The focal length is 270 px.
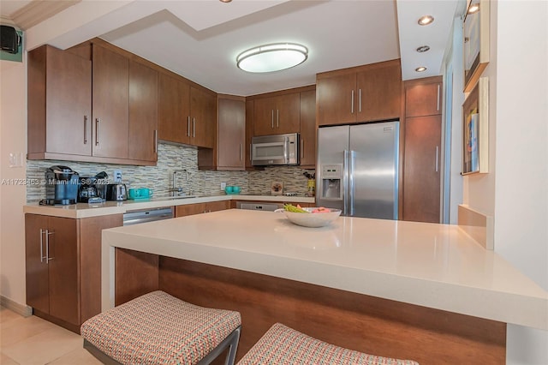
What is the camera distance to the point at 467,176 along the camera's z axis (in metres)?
1.26

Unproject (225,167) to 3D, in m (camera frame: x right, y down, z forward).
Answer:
(-0.71, -0.22, 3.99)

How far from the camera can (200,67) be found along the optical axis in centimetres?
308

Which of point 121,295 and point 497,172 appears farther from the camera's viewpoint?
point 121,295

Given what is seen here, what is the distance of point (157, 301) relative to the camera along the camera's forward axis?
103cm

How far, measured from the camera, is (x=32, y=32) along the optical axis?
2154mm

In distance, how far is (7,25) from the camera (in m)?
2.17

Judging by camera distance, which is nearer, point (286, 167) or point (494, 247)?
point (494, 247)

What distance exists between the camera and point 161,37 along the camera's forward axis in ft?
7.94

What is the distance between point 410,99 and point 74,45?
317 centimetres

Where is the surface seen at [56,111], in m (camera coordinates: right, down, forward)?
(-1.70, -0.55, 2.14)

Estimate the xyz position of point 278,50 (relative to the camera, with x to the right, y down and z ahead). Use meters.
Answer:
(0.04, -1.15, 2.36)

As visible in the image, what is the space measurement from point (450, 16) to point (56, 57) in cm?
287

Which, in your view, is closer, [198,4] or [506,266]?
[506,266]

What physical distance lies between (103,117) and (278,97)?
2.22 metres

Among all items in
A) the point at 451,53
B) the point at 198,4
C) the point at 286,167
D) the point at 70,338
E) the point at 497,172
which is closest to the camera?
the point at 497,172

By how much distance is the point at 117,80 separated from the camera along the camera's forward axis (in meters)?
2.60

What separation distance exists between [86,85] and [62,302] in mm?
1755

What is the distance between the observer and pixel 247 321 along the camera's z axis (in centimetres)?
109

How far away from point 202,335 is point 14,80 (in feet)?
9.02

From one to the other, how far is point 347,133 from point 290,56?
1103mm

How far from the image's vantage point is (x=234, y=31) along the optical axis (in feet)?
7.59

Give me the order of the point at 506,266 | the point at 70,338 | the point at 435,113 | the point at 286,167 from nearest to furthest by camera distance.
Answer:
the point at 506,266 < the point at 70,338 < the point at 435,113 < the point at 286,167
